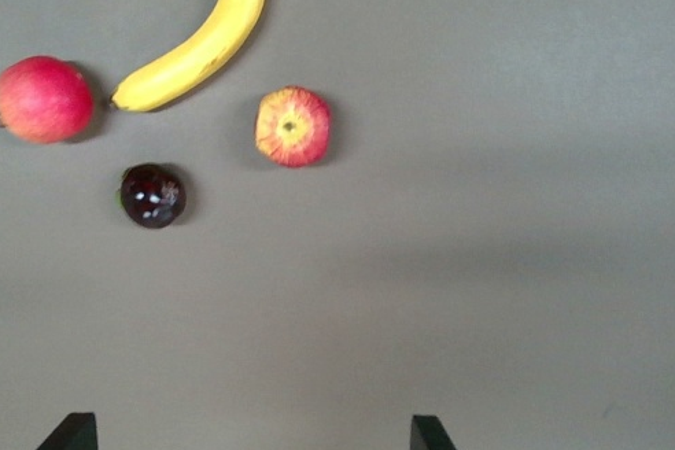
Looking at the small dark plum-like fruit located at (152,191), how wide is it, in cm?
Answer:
6
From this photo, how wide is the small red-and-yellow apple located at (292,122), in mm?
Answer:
62
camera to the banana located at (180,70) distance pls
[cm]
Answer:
46
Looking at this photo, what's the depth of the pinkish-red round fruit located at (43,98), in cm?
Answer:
45
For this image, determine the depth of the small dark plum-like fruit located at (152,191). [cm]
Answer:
47
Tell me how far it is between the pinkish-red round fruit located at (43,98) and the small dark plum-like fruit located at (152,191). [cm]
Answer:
12
